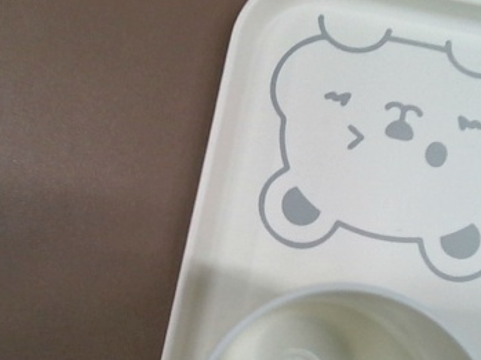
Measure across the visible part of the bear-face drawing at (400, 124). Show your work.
Real size ~ 7.8 cm
Edge pixels: (377, 239), (418, 40)
Size in pixels = sqrt((418 - 377)**2 + (239 - 40)**2) = 203 px
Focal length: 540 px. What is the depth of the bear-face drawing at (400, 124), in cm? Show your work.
Distance from the camera = focal length * real size / size in pixels = 540 * 7.8 / 203 = 20.7 cm
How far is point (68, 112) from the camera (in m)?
0.21
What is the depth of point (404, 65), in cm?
20.5
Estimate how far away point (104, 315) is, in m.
0.21
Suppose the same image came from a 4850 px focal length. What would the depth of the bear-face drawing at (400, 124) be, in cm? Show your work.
Distance from the camera = focal length * real size / size in pixels = 4850 * 7.8 / 203 = 186.4 cm
